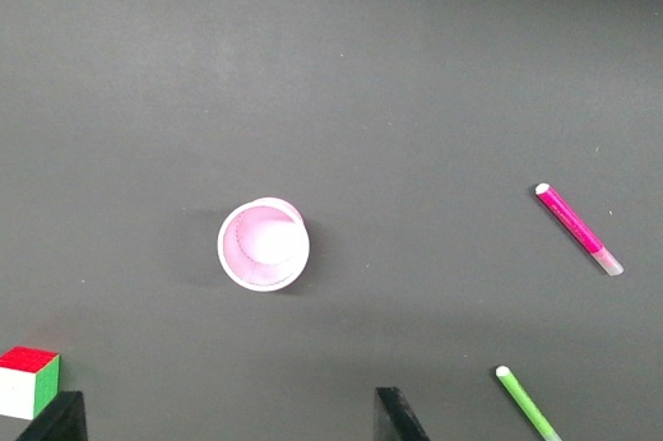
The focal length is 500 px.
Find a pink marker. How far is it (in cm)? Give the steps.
Location: (555, 203)
Edge pixels: (539, 184), (619, 273)
Size in pixels = sqrt((619 - 539)^2 + (273 - 184)^2) = 120 px
Actual size: about 13.8 cm
Distance = focal length * actual size / size in pixels = 500 * 13.8 / 120 = 57.5 cm
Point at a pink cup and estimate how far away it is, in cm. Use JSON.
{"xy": [263, 245], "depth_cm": 57.0}
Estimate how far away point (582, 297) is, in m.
0.56
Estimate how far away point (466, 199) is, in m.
0.56
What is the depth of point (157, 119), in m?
0.57
